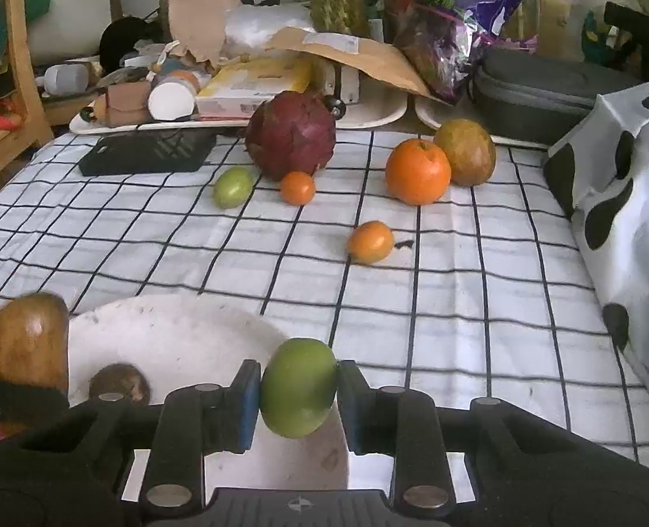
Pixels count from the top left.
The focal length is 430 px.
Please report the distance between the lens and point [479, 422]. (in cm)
about 8 centimetres
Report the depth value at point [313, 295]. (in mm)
about 281 millimetres
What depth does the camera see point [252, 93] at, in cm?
about 45 centimetres
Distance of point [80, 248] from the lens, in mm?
about 328 millimetres
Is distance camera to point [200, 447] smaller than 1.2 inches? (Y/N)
N
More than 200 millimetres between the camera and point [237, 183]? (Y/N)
Y
